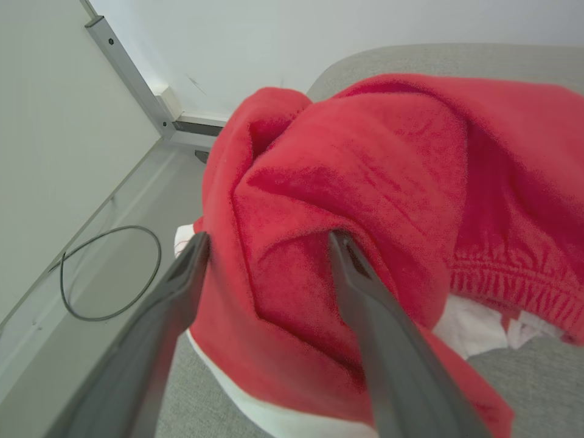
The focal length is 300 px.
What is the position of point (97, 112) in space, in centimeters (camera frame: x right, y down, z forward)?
(-44.4, -24.5, 63.9)

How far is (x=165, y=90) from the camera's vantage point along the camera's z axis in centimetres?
76.4

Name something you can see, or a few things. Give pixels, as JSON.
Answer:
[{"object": "garment", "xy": [393, 183]}, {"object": "thin black cable", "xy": [110, 274]}]

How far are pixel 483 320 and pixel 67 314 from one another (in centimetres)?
76.4

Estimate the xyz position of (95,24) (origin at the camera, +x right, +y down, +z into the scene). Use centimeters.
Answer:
(-41.4, -41.4, 58.6)

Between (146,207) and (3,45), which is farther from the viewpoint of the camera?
(146,207)

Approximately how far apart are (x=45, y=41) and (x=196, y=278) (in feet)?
2.352

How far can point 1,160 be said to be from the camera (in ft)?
1.610

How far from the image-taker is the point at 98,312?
23.09 inches

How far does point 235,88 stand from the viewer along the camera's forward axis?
27.08 inches

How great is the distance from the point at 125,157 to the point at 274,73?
0.429 metres

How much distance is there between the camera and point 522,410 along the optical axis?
5.52 inches

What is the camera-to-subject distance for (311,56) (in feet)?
1.849

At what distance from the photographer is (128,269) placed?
0.650 metres

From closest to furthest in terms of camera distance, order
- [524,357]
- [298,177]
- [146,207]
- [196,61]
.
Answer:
1. [298,177]
2. [524,357]
3. [196,61]
4. [146,207]

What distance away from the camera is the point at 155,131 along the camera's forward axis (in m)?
0.795

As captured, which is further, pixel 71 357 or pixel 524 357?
pixel 71 357

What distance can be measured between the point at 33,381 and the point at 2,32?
655mm
